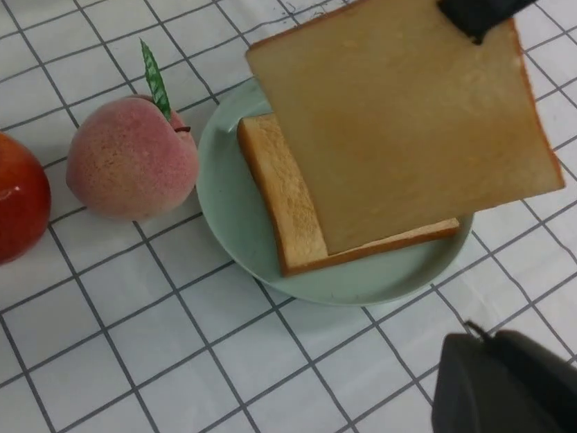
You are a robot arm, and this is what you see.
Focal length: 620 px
How far is the flat slice near <277, 191> from where the picture was taken (inches)?
=> Its depth is about 15.5 inches.
What's the depth to the plate near <236, 219> (inches)?
=> That's 16.2 inches.
Can you tell if the point at <140, 188> is more than 6 inches away from the camera?
=> Yep.
Tell me the distance between the held slice near <402, 122> and the plate near <236, 219>. Measure in inches.
=> ~6.2 inches
